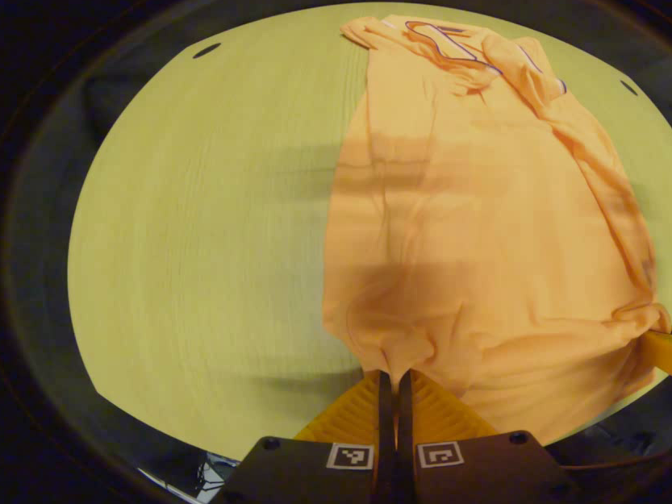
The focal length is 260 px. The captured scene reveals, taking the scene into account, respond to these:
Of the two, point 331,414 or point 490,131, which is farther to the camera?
point 490,131

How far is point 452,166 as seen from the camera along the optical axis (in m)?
0.15

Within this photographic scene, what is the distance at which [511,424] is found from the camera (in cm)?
11.2

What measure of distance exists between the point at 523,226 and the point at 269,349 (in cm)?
19.5

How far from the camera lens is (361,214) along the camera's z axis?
0.524 feet

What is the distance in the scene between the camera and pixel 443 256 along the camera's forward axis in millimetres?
143

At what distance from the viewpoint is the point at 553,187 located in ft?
0.46

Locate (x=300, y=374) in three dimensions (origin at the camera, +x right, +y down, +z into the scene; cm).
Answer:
(-2.7, 8.9, 15.0)

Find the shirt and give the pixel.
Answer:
[472,207]

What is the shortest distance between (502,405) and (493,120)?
0.25 metres

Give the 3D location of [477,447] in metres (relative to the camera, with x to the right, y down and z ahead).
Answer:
(0.040, 0.071, 0.049)

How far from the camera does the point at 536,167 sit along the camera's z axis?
5.71 inches

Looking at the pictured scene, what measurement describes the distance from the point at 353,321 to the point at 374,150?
0.13 m

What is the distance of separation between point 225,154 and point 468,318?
0.757 ft

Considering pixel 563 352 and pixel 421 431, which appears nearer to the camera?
pixel 421 431

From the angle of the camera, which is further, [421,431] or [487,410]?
[487,410]

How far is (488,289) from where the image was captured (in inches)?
5.28

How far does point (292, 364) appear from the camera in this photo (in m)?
0.15

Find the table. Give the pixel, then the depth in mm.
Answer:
(198, 231), 181 mm
